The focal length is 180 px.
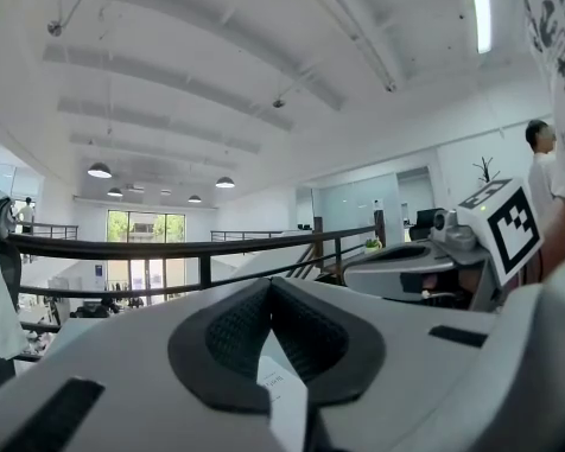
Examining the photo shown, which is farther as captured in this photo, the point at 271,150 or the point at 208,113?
the point at 271,150

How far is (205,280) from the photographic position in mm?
920

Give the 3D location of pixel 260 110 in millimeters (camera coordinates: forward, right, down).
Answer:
(3448, -470, -2559)

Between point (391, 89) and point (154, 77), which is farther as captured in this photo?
point (391, 89)

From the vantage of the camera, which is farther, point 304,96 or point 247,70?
point 304,96

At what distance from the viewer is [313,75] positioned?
8.202ft

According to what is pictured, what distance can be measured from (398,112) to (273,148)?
11.036ft

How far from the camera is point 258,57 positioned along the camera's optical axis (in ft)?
6.067

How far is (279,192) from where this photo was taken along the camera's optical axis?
4.943m

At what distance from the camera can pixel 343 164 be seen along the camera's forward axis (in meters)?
3.540

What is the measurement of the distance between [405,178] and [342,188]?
1.767 meters

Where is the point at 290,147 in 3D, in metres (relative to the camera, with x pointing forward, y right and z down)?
(4.501, 0.228, -2.098)

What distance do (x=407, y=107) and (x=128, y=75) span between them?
16.105 ft

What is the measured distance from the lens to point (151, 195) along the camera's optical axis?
5.140 m

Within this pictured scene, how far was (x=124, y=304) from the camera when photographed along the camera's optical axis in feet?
12.688

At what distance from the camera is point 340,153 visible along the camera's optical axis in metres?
3.565

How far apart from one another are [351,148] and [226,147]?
3472 millimetres

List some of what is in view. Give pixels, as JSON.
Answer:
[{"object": "white book", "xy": [284, 400]}]
